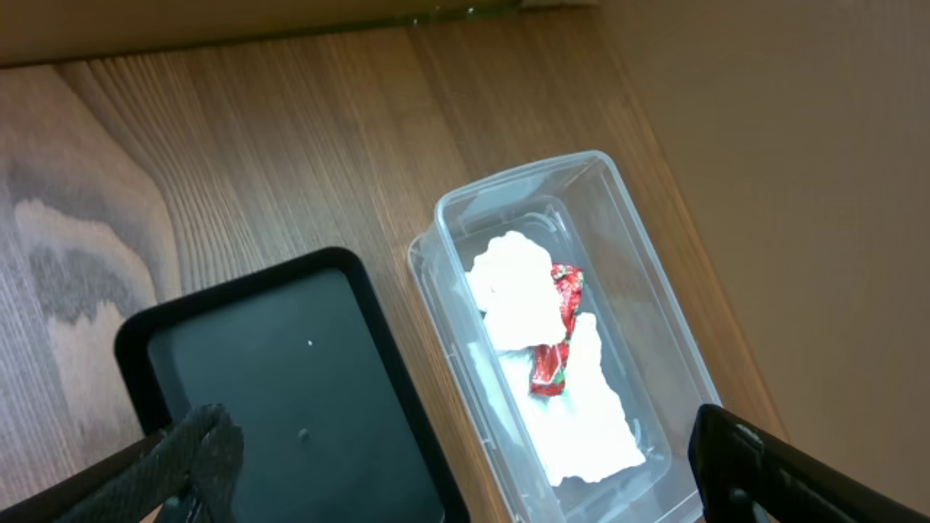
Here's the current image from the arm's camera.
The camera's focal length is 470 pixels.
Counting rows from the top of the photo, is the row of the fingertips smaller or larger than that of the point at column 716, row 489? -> The row number is smaller for the fingertips.
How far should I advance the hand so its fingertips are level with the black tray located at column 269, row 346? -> 25.2 centimetres from the fingertips.
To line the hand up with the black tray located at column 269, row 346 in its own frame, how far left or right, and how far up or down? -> Go 16.5 centimetres to the left and 16.5 centimetres down.
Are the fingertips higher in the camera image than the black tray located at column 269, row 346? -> No.
